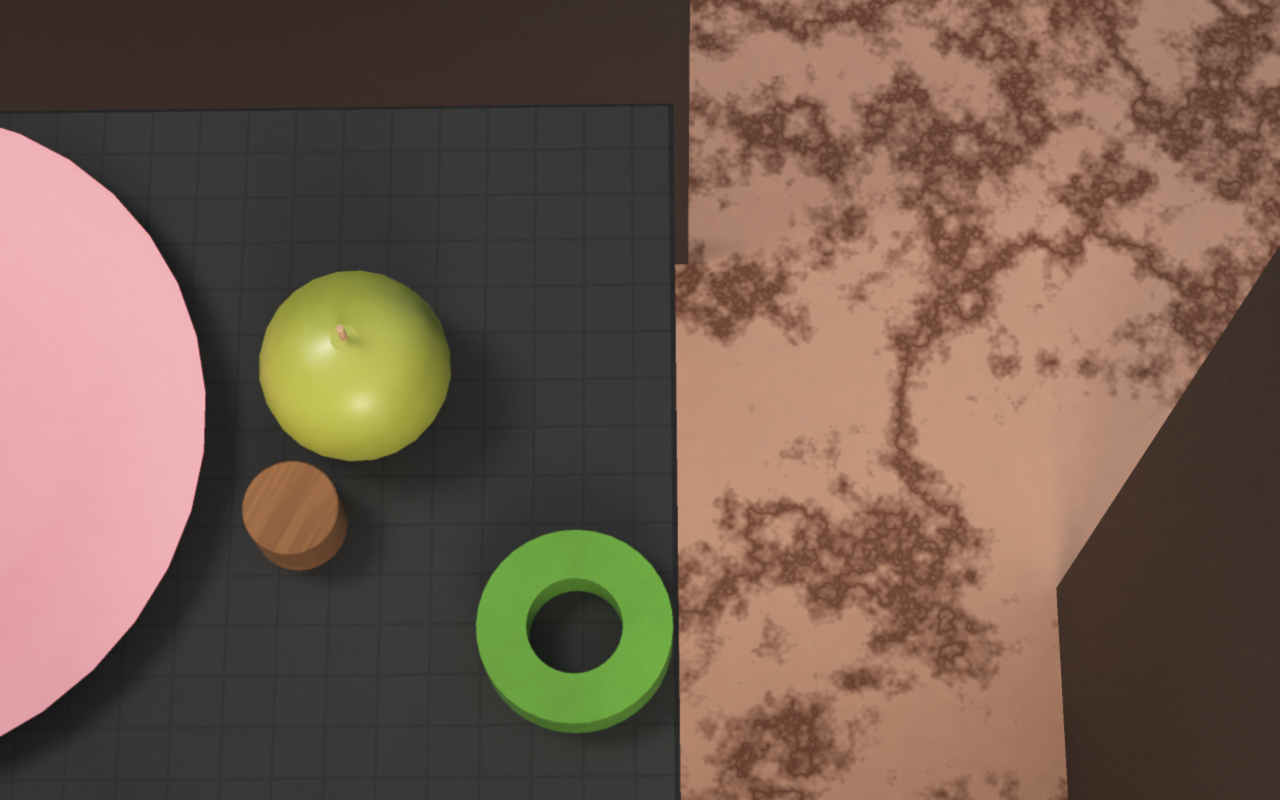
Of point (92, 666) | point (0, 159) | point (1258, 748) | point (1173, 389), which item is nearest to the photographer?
point (92, 666)

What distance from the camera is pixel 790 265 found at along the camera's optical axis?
5.810ft

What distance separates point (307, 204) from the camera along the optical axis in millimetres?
881

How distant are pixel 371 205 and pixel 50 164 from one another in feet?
0.370

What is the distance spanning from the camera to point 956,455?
5.667 ft

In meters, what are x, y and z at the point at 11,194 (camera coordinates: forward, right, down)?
(0.869, -0.221, -0.072)

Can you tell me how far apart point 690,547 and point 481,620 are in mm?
900

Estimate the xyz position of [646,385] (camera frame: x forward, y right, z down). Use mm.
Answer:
(859, 2, -5)

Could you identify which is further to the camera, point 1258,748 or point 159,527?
point 1258,748

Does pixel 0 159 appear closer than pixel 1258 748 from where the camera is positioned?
Yes

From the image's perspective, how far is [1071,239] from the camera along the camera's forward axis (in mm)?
1773

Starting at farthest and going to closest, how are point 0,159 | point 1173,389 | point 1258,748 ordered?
point 1173,389 > point 1258,748 > point 0,159

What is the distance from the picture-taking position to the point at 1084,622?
1582mm

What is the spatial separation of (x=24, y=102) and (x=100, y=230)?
2.199 ft

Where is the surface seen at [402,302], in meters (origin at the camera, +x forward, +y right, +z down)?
(0.815, -0.078, -0.032)

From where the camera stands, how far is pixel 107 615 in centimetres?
82.1

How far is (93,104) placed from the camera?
1499 mm

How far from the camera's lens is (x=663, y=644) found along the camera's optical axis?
0.812 metres

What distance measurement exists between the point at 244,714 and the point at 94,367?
132mm

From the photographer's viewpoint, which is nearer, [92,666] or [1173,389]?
[92,666]

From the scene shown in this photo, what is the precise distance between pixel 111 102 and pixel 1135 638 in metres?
0.684

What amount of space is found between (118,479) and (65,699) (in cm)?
7.6

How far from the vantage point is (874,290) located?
1.764 m
